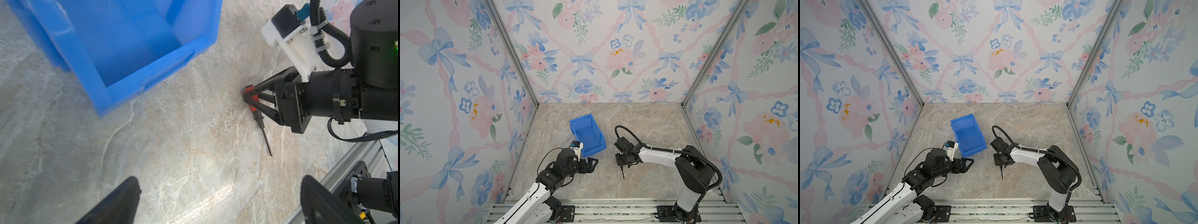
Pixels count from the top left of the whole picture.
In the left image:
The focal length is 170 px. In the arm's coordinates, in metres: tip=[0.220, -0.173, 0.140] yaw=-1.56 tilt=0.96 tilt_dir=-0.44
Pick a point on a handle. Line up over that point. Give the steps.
Handle: pixel (254, 98)
Where the gripper would land: (161, 170)
Error right in the picture ≈ 0.135 m
Error up in the picture ≈ 0.097 m
Picture right, in the arm's axes = (cos(yaw), sin(yaw)) = (cos(-1.56), sin(-1.56)) = (0.011, -1.000)
Picture up, in the arm's axes = (-sin(yaw), cos(yaw)) = (1.000, 0.011)
Move = error right × picture right + error up × picture up = 0.135 × (0.011, -1.000) + 0.097 × (1.000, 0.011) = (0.098, -0.134) m
New position = tip + move = (0.220, -0.173) + (0.098, -0.134) = (0.318, -0.307) m
Distance to move = √(0.098² + (-0.134)²) = 0.166 m
Already lined up (within 0.02 m)? 0.166 ≥ 0.02, so no
